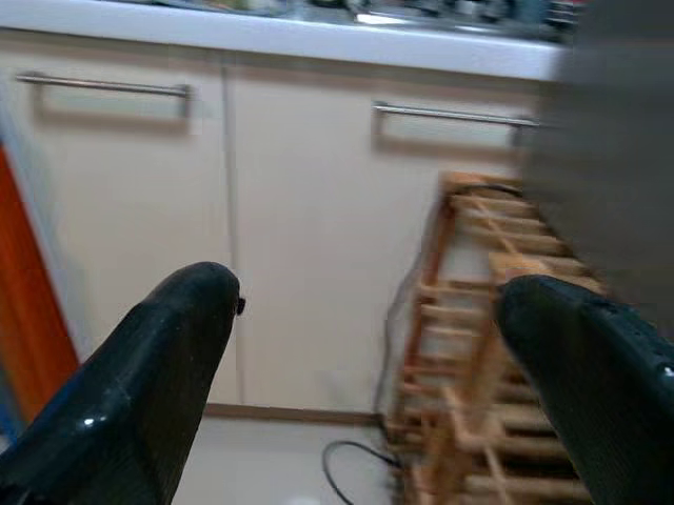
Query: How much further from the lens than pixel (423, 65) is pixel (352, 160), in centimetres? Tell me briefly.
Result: From the camera, pixel (352, 160) is more distant than pixel (423, 65) by 7.9 centimeters.
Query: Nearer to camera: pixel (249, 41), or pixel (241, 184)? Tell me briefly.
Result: Pixel (249, 41) and pixel (241, 184) differ in depth, and the closer of them is pixel (249, 41).
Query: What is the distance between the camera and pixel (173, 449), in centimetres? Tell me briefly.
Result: Pixel (173, 449) appears at a camera distance of 7.1 centimeters.
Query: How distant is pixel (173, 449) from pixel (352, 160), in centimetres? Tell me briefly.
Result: Going straight from pixel (352, 160) to pixel (173, 449) covers 55.9 centimeters.
